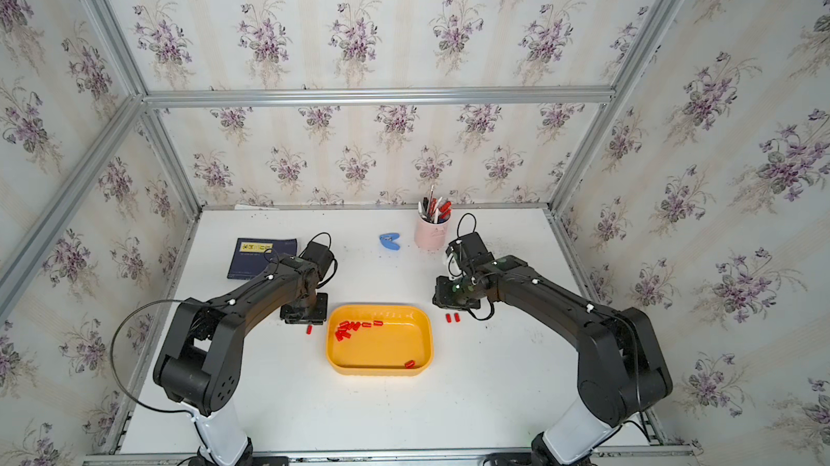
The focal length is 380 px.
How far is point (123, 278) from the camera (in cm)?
91.7
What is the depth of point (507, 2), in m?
0.835
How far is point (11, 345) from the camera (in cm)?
62.2
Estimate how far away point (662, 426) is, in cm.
85.6
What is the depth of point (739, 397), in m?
0.700
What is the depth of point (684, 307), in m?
0.820
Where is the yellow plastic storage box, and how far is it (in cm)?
(363, 341), 93.2 cm
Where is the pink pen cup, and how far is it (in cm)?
(428, 236), 106.8 cm
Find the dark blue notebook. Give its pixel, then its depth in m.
(252, 257), 1.078 m
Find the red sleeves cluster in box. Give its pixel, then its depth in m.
(342, 333), 0.945 m
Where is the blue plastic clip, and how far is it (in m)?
(388, 239), 1.124 m
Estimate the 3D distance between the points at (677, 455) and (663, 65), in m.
0.846
